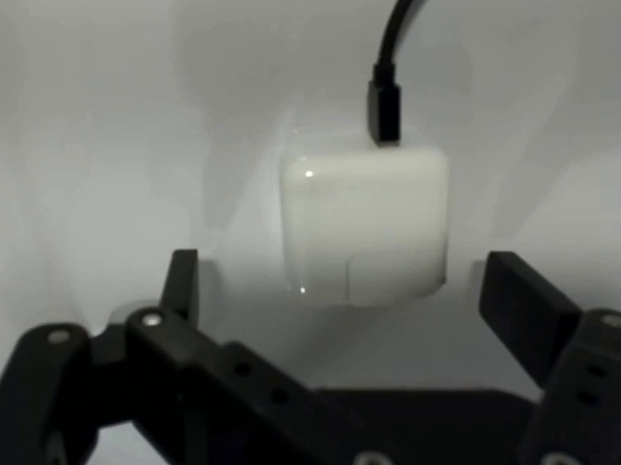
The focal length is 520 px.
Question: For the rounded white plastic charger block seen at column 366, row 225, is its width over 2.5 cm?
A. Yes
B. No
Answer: A. Yes

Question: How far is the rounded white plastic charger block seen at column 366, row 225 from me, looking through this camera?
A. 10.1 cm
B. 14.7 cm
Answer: B. 14.7 cm

